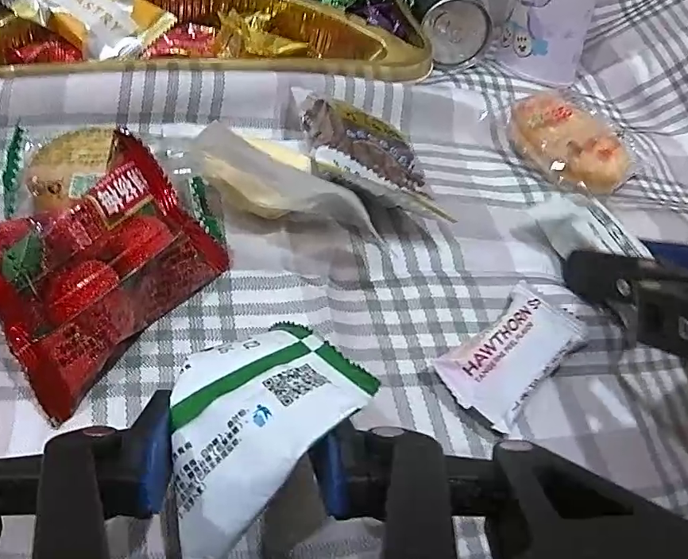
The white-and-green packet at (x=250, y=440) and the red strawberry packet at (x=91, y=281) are 7.3 cm apart.
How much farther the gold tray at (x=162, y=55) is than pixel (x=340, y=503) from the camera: 16.8 cm.
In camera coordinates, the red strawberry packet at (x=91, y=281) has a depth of 15.8 cm.
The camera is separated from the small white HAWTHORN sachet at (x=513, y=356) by 20.2 cm.
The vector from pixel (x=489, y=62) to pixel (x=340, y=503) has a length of 36.7 cm.
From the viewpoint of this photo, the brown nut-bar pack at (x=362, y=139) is 22.9 cm away.
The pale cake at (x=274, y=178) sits 21.5 cm from the camera.
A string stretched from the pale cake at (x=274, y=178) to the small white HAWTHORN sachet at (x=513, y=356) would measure 10.8 cm.
